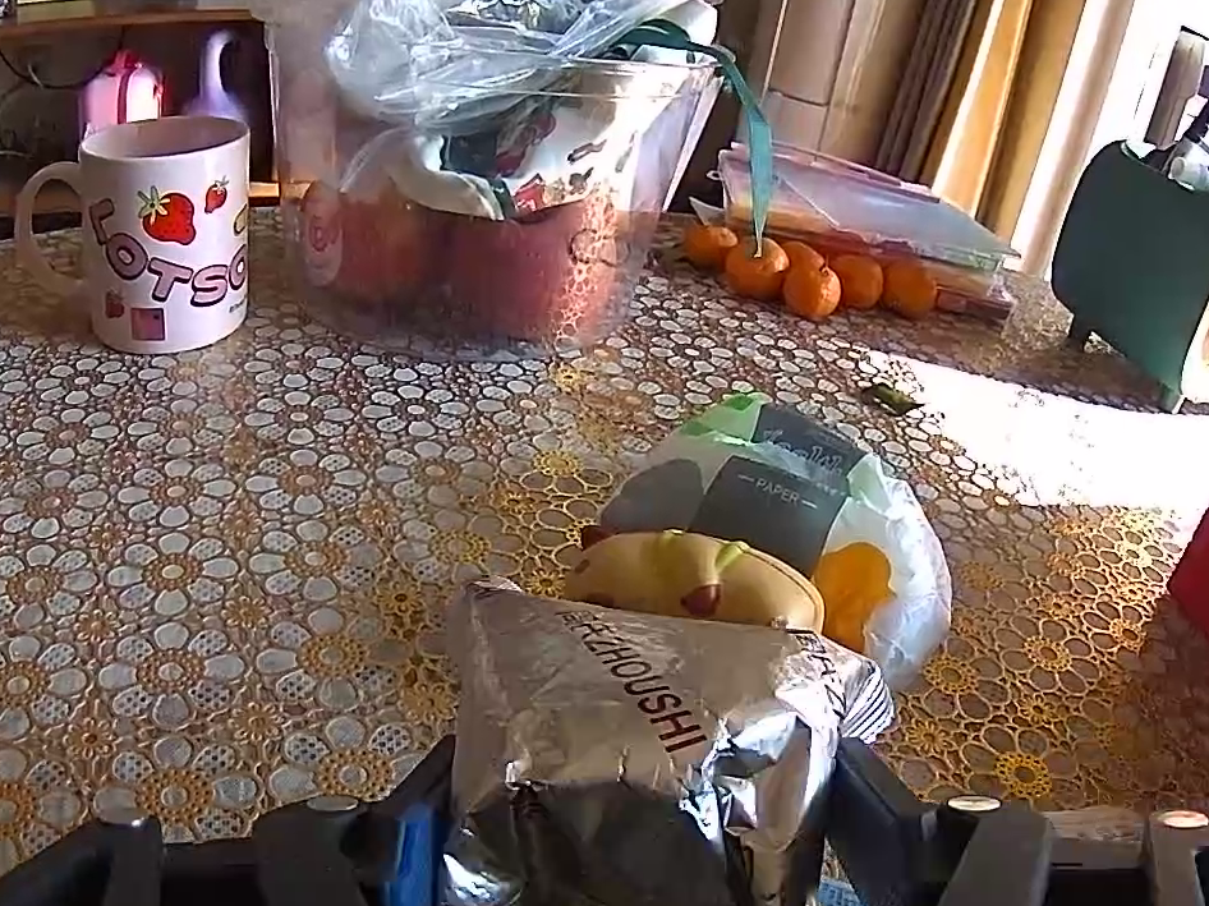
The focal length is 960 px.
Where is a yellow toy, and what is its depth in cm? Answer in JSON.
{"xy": [690, 578], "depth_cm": 26.3}
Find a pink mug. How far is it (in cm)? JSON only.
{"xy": [166, 239], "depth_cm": 36.6}
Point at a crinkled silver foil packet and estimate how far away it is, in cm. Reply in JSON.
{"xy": [652, 763], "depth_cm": 11.9}
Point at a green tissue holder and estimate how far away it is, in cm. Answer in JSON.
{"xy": [1189, 290], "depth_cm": 50.9}
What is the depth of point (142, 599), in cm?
27.7
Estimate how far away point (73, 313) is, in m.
0.41
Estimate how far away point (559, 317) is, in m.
0.45
